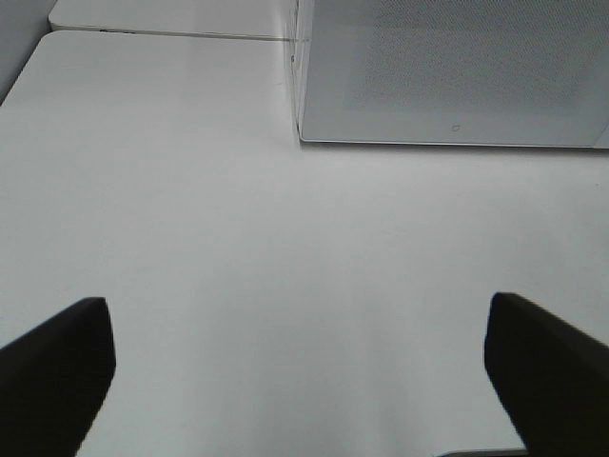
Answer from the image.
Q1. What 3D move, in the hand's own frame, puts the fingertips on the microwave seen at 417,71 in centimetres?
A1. Right 11.9cm, up 3.2cm and forward 38.3cm.

